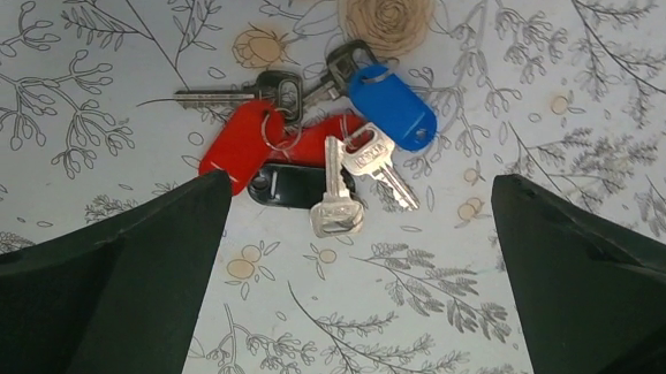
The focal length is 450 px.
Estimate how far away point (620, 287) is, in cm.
7.7
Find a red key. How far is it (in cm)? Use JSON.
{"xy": [237, 151], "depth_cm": 18.9}
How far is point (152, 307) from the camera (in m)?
0.097
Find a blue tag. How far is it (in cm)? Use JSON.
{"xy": [386, 101], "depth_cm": 19.3}
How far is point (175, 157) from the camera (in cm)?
19.3
